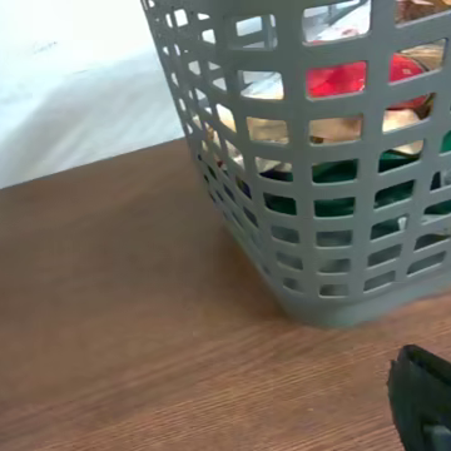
[request] Is the gap between the fingertips and the basket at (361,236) smaller than 270 mm? Reply YES or NO.
[reply] YES
